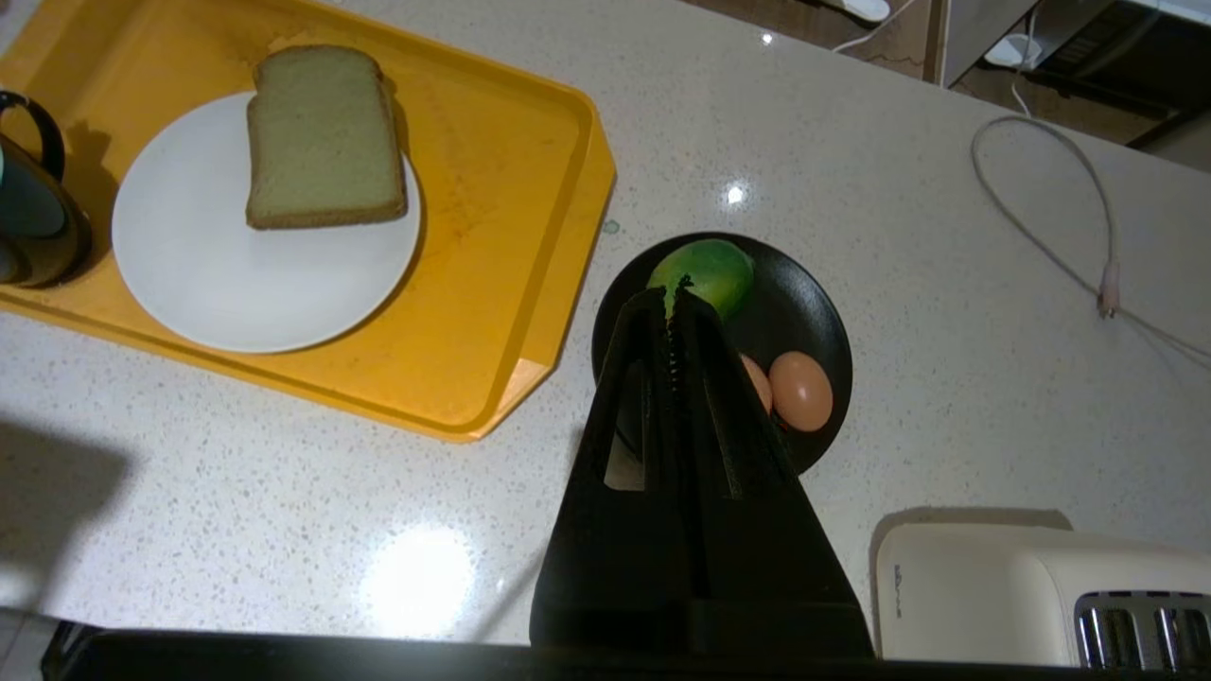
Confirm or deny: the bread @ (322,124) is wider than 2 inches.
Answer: yes
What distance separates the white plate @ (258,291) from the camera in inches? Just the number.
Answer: 16.9
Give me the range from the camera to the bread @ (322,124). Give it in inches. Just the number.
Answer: 17.5
